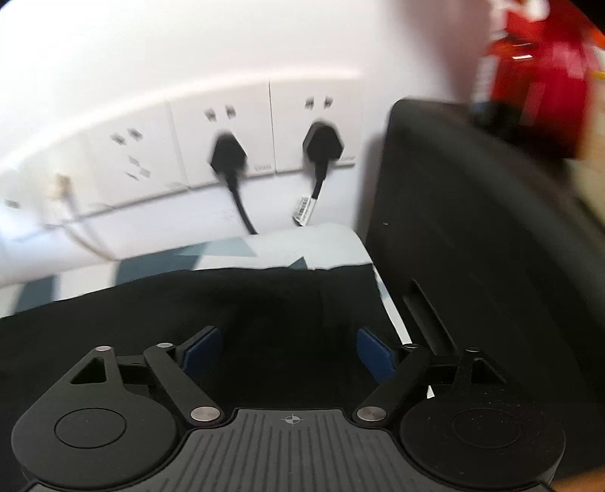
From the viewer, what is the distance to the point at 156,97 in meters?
0.172

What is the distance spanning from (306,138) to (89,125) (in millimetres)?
188

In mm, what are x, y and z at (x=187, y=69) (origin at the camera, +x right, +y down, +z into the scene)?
(-76, -137, 163)

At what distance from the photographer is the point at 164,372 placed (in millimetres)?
70

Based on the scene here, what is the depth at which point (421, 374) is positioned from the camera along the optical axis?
0.228 feet

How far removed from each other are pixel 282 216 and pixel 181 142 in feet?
0.381

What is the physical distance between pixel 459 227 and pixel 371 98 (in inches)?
5.24

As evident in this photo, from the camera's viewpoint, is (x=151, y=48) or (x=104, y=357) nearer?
(x=104, y=357)

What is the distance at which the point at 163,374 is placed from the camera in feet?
0.226

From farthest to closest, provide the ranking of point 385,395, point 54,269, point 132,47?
point 54,269 → point 132,47 → point 385,395

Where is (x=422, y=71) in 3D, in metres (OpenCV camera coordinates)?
(0.115, -0.159, 0.184)

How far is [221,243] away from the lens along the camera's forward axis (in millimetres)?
237

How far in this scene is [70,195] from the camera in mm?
206

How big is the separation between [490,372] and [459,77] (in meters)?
0.256

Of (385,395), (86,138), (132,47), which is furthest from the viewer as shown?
(86,138)

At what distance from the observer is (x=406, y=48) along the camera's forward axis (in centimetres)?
17.0

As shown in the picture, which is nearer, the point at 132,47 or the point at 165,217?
the point at 132,47

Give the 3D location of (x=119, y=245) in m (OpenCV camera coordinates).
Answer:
(-0.176, -0.011, 0.252)

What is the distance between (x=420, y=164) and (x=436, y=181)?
0.019 meters

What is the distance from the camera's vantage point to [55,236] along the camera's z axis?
22.8 centimetres

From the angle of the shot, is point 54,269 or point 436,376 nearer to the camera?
point 436,376

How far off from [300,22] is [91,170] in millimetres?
214

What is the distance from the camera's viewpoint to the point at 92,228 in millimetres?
235
